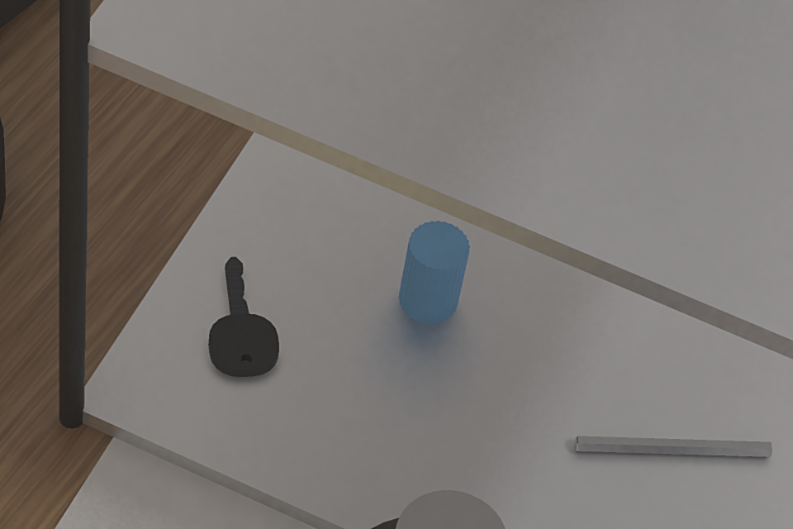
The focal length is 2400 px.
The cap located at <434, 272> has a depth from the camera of 31 in.
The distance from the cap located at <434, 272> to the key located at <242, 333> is 3 in.
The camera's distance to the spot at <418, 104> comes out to 25 in.
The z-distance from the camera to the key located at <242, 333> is 32 in.
